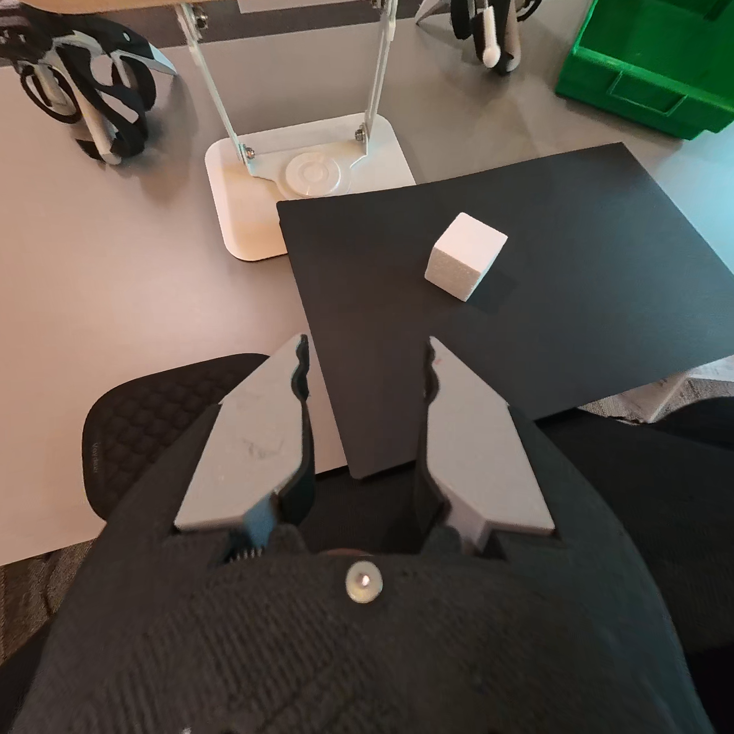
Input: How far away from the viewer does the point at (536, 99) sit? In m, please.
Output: 0.410 m
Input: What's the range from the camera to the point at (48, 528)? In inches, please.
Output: 10.1 in
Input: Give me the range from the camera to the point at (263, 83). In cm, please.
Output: 39.3 cm
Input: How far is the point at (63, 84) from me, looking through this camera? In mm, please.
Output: 336 mm
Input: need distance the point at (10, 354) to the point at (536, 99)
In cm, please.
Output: 67.1 cm
